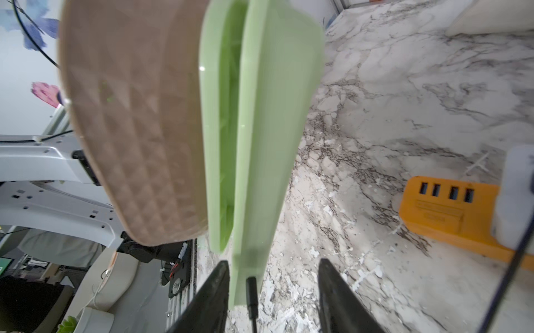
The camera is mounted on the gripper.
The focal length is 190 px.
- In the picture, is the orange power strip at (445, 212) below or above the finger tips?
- Above.
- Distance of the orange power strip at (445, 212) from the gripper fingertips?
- Around 0.174 meters.
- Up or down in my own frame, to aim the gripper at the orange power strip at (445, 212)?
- Down.
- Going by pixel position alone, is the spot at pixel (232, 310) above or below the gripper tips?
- Below.
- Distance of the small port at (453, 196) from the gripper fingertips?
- Around 0.186 meters.
